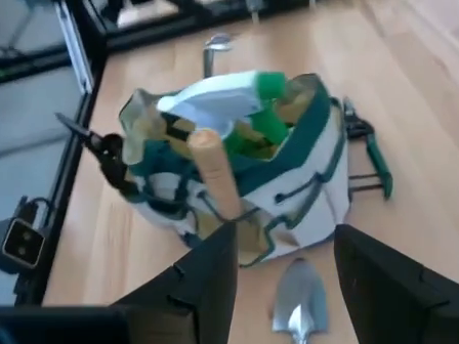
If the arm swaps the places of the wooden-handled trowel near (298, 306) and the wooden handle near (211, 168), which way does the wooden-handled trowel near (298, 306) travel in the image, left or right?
left
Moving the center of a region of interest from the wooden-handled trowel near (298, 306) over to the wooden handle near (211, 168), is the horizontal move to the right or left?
left
